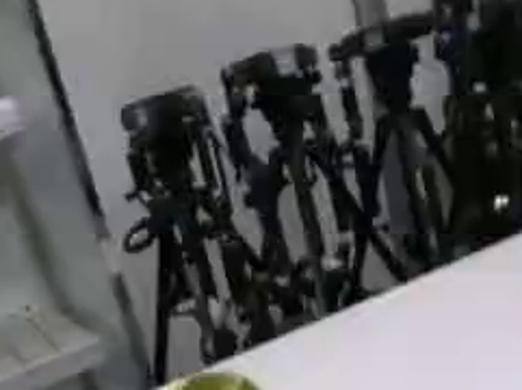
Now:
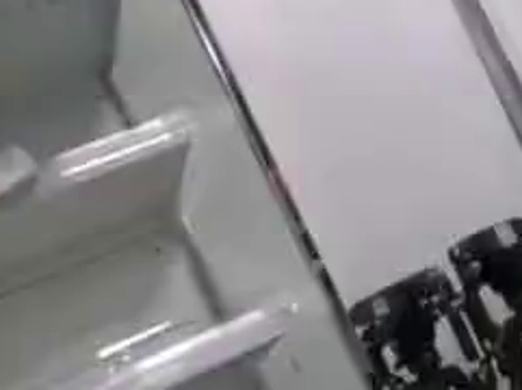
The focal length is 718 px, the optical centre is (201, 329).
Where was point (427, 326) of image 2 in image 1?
[185, 144]
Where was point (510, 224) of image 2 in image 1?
[293, 51]
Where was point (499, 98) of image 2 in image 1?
out of view
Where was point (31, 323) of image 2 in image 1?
out of view
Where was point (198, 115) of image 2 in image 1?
out of view
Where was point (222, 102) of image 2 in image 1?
out of view
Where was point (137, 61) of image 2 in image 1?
out of view
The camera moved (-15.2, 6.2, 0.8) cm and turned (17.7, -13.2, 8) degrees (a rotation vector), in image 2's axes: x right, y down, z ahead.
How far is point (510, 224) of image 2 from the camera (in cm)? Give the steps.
In image 1: (293, 51)
Lens distortion: small
Corrected for the turn = (293, 51) rotated by (-17.7, 13.2, -8) degrees = (432, 257)
Shift in x = 432 - 510 = -78 px
Pixels from centre = 432 - 201 = 231 px
Depth = (focal length · move right - pixels from centre · move ahead) / shift = (718 · (-15.2) - 231 · 0.8) / (-78) = (-10913.6 - 184.8) / (-78) = -11098.4 / (-78) = 142.3 cm
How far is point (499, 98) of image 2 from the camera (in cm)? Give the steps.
In image 1: out of view, so can't triangulate
Depth by eye ≈ 193.4 cm
